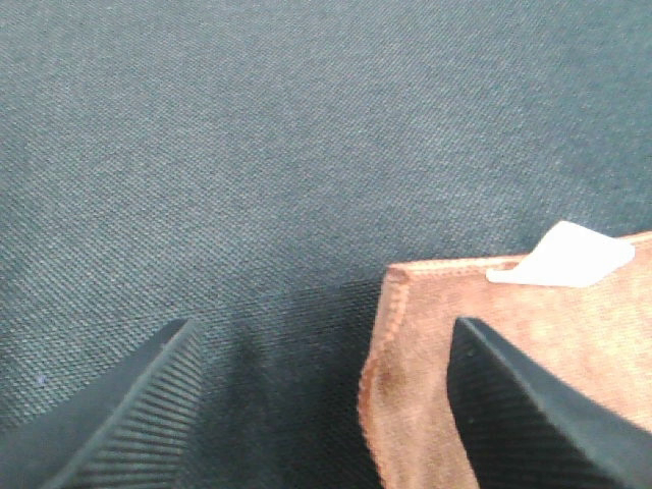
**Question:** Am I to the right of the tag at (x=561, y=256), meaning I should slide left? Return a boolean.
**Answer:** false

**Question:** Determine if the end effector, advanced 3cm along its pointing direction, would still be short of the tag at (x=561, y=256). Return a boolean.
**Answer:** true

